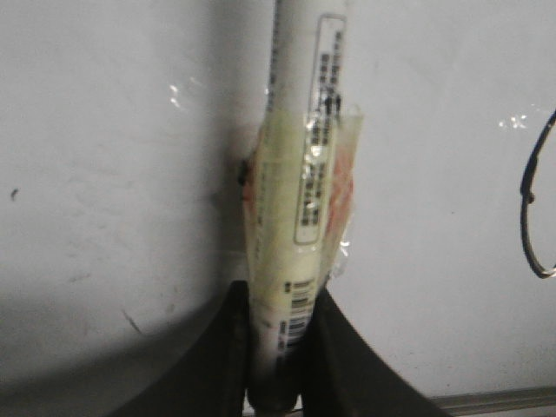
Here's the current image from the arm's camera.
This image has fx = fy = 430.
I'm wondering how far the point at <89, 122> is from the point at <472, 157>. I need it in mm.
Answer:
116
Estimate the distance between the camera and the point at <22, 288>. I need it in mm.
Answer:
113
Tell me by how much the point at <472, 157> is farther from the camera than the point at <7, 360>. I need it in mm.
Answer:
25
